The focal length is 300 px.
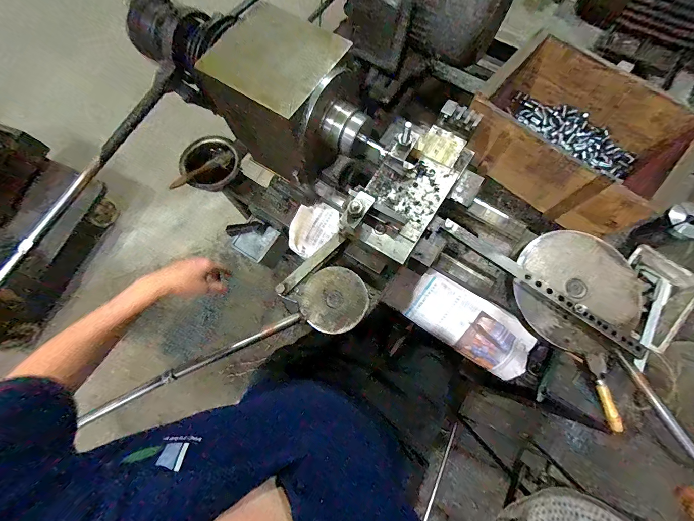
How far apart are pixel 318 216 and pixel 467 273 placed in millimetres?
323

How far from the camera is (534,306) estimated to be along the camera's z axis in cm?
46.5

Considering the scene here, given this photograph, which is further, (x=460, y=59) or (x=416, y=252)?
(x=460, y=59)

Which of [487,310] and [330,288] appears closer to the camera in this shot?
[330,288]

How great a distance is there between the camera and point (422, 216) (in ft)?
1.482

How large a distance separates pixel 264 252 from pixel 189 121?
1.136 metres

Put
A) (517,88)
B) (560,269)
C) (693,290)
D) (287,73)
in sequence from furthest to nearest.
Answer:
(517,88)
(693,290)
(560,269)
(287,73)

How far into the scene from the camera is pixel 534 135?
0.538 m

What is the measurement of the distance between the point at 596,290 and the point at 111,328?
0.715 meters

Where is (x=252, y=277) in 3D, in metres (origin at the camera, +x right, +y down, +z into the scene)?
(-0.429, 0.078, 1.362)

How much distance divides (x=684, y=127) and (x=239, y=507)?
880 mm

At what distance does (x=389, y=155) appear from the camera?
1.496ft

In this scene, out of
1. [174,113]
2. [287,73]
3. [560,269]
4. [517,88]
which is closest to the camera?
[287,73]

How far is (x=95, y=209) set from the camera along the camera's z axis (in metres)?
1.368

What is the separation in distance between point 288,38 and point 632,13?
2.611ft

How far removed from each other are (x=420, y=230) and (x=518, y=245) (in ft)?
0.703

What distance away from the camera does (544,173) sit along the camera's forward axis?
1.863 feet

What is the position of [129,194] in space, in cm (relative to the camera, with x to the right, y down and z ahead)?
(-111.1, -33.6, 152.7)

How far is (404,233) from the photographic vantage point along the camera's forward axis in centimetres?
44.4

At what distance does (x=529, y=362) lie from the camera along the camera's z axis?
565 mm

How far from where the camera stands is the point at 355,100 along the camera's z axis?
2.229ft

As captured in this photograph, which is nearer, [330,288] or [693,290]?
[330,288]

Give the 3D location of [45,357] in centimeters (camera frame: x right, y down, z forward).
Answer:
(-36.3, 11.7, 36.1)
